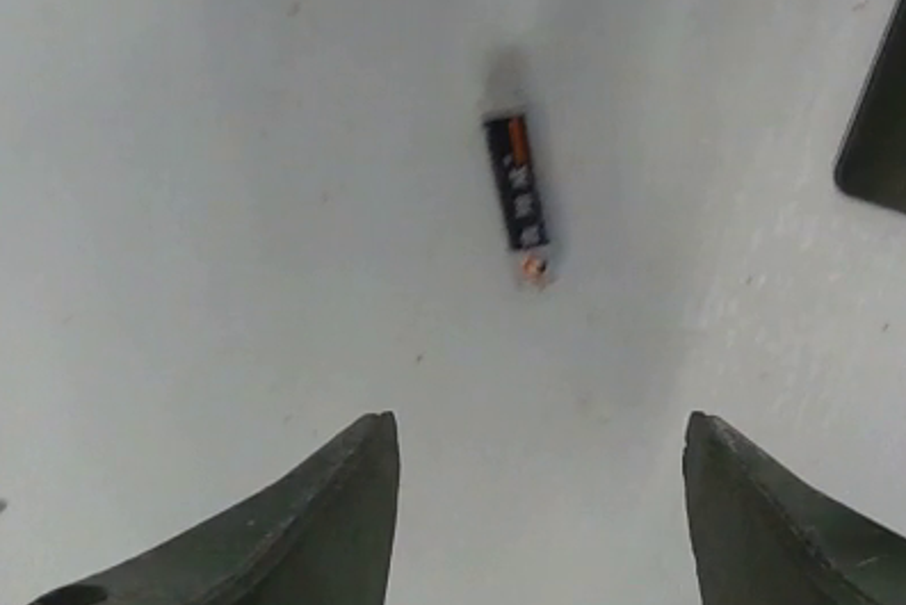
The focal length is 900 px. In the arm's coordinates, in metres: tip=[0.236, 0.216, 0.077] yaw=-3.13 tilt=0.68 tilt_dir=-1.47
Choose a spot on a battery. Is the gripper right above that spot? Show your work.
Battery: at (507, 133)
Spot straight below the gripper: (561, 349)
Gap right in the image ≈ -0.010 m
Gap up in the image ≈ 0.050 m
Image right, in the arm's axes = (cos(yaw), sin(yaw)) = (cos(-3.13), sin(-3.13)) = (-1.000, -0.012)
Image up, in the arm's axes = (-sin(yaw), cos(yaw)) = (0.012, -1.000)
Move = gap right × image right + gap up × image up = -0.010 × (-1.000, -0.012) + 0.050 × (0.012, -1.000) = (0.011, -0.050) m
Target = tip + move = (0.236, 0.216) + (0.011, -0.050) = (0.247, 0.166) m
Length of the move = √(0.011² + (-0.050)²) = 0.051 m
Lined up (within 0.02 m)? 0.051 ≥ 0.02, so no
